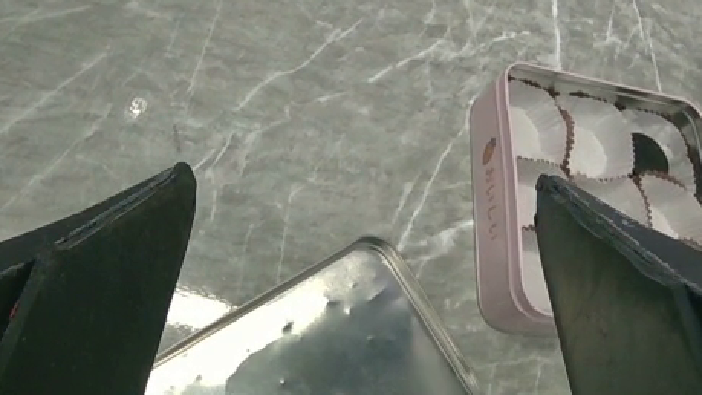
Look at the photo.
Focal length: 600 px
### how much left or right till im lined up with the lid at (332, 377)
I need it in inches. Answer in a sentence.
The side-to-side move that centers the gripper on the lid at (332, 377) is 1.0 in left.

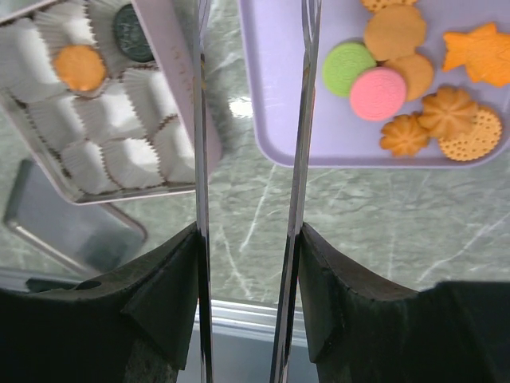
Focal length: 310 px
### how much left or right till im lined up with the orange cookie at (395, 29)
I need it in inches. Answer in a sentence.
The side-to-side move that centers the gripper on the orange cookie at (395, 29) is 4.0 in right.

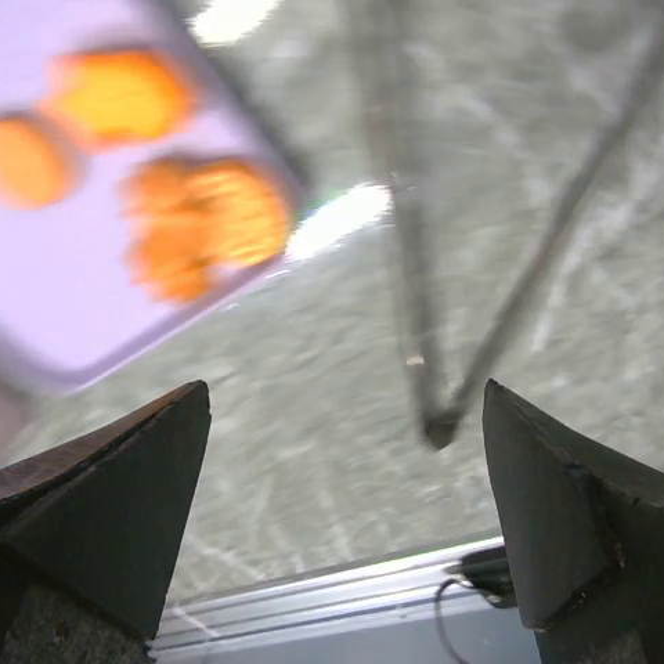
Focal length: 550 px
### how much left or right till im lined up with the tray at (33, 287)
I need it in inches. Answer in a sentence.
The side-to-side move that centers the gripper on the tray at (33, 287) is 6.9 in left.

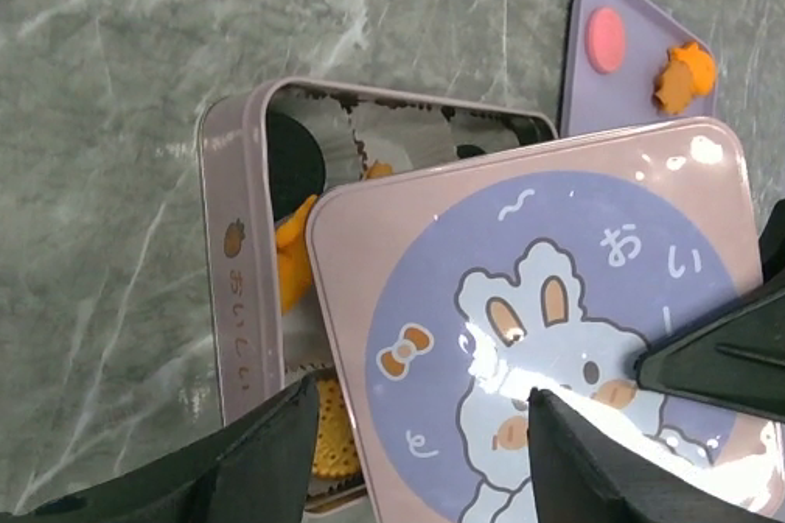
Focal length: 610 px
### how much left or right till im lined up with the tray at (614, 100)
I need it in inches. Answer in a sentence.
The side-to-side move that centers the gripper on the tray at (614, 100) is 5.2 in right.

